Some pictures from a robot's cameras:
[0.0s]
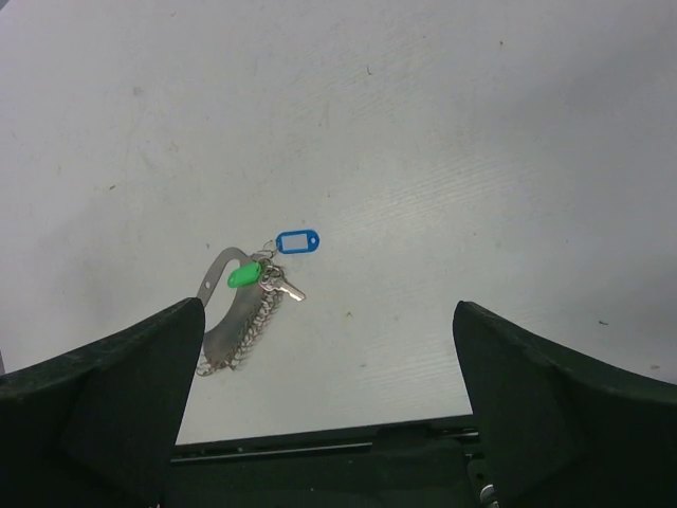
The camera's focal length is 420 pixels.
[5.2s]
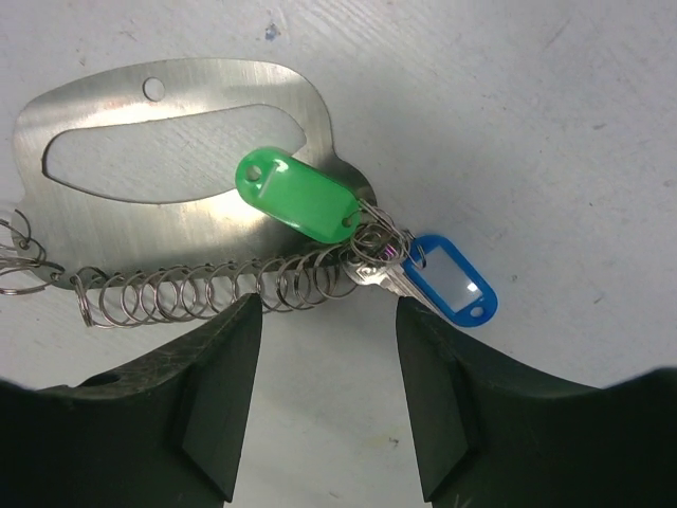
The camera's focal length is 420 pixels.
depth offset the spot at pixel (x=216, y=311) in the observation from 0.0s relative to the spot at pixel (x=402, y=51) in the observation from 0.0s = 5 inches.
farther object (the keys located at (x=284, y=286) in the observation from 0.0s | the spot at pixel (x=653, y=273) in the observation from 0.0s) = The keys located at (x=284, y=286) in the observation from 0.0s.
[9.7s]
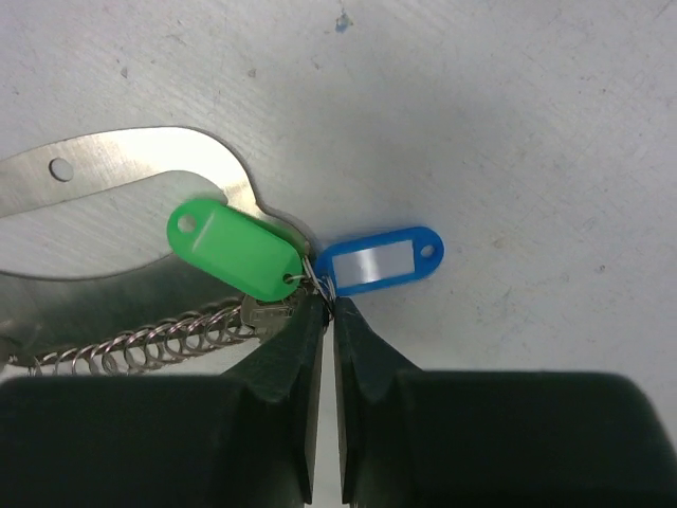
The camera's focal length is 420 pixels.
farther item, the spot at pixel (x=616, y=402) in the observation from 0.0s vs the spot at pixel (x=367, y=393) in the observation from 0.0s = The spot at pixel (x=367, y=393) in the observation from 0.0s.
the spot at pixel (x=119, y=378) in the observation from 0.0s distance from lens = 3 inches.
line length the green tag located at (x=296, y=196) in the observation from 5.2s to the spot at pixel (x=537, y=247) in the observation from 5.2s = 4 inches.
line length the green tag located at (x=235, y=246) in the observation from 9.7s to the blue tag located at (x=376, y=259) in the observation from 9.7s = 2 inches.
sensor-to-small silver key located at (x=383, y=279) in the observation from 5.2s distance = 7 inches.
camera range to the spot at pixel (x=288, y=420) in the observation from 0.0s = 17 inches.
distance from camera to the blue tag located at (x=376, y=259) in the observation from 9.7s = 6 inches.
